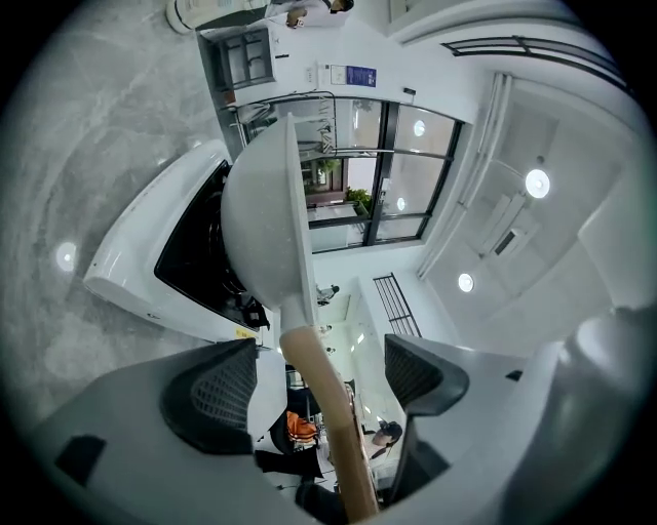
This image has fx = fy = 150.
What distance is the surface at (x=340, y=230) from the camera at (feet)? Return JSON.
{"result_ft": 10.9}
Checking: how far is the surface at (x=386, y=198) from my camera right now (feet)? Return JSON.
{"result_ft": 9.7}
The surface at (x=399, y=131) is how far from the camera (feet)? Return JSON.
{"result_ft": 6.3}
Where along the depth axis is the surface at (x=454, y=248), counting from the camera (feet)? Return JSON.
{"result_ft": 11.1}
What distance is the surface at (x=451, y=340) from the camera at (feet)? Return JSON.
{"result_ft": 10.1}
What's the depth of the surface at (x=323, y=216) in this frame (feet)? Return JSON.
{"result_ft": 10.3}
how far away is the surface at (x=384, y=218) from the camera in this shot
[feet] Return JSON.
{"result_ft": 10.6}
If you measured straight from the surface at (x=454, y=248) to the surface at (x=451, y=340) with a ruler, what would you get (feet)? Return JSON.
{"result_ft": 8.0}
